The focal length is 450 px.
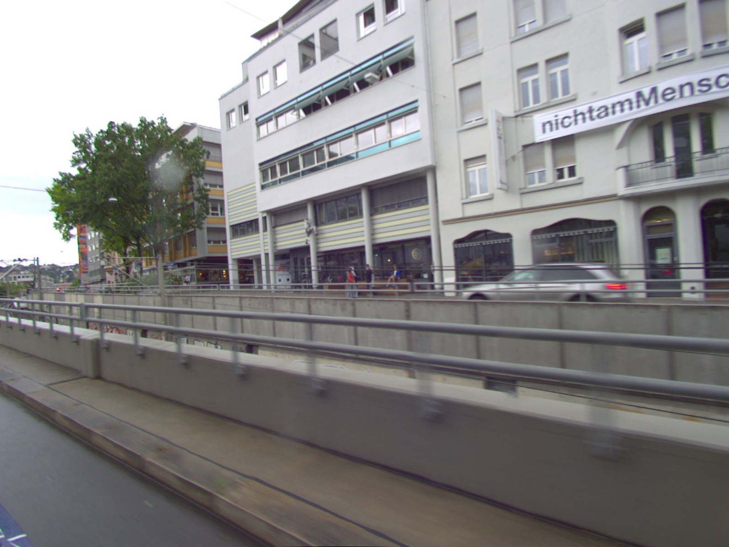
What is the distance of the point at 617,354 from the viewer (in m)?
9.52

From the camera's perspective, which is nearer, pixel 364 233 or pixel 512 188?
pixel 512 188

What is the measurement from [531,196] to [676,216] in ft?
18.0

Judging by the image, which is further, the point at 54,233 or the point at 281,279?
the point at 54,233

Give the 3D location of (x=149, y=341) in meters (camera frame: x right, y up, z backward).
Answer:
(-11.24, -3.45, -23.15)

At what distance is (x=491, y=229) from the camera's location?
22288mm

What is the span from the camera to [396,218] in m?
26.5

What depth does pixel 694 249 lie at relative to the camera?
17613 millimetres

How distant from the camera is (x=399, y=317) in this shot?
12818 millimetres

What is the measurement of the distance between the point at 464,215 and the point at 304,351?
466 inches

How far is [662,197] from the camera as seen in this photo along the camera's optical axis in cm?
1830

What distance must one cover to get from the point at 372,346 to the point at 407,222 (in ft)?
44.6

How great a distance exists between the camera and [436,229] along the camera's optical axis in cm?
2432

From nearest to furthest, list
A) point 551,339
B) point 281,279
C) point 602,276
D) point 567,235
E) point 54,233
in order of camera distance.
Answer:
point 551,339
point 602,276
point 567,235
point 281,279
point 54,233

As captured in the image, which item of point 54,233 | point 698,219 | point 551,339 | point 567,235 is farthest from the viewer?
point 54,233

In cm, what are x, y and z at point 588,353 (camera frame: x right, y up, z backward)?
(469, -164, -983)

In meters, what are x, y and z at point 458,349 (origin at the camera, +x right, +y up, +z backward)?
(2.38, -1.89, -11.78)

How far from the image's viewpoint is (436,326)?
12.1 meters

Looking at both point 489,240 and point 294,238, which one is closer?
point 489,240

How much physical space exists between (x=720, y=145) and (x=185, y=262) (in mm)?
52618

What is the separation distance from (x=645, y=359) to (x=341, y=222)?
72.7 ft

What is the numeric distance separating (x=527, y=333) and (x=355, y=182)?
59.9 feet

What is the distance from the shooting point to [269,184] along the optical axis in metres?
32.9
